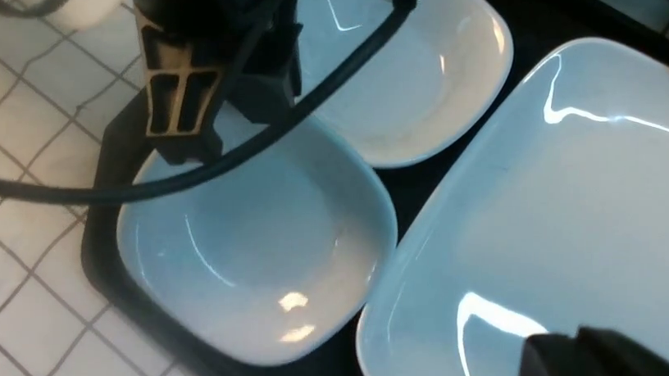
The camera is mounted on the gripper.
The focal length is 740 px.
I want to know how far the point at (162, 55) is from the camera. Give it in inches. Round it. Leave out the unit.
10
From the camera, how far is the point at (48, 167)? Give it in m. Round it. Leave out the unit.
0.42
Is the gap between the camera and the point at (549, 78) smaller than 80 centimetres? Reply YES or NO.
YES
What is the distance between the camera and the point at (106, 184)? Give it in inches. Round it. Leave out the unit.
16
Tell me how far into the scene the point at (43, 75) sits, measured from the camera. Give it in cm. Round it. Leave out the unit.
45
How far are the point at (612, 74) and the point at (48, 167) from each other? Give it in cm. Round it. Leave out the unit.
32
